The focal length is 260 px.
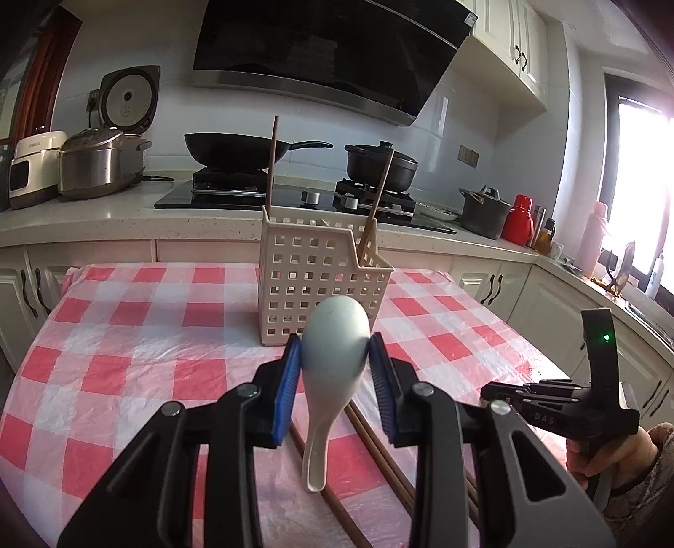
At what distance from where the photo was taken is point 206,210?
0.44 meters

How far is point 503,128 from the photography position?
1.18 meters

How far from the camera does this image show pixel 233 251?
1.497 ft

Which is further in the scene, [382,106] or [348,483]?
[382,106]

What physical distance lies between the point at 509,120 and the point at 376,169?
47.97 inches

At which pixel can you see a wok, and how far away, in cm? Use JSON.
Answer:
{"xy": [228, 148], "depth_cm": 52.7}

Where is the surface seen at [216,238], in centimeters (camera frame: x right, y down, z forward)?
(-20.8, -6.8, 41.8)

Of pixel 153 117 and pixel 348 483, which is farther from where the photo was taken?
pixel 153 117

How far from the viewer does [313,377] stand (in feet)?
0.38

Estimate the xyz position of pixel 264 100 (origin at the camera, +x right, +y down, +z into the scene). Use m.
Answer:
(-0.272, -0.670, 0.797)

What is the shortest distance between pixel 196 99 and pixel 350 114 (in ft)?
2.05

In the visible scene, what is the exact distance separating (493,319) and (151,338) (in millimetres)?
588

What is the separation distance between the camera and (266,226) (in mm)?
227

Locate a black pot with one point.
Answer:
(379, 165)

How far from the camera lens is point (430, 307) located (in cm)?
46.1

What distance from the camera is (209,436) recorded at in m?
0.06

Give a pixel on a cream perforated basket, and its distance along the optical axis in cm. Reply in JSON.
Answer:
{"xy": [320, 287], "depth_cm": 27.5}

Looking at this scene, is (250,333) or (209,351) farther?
(250,333)

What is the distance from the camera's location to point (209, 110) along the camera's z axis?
738 mm

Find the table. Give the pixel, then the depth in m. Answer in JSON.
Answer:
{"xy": [127, 329], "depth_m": 0.243}

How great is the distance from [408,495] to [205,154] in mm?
730

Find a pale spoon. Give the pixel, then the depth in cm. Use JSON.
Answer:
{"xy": [333, 350], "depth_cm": 11.5}
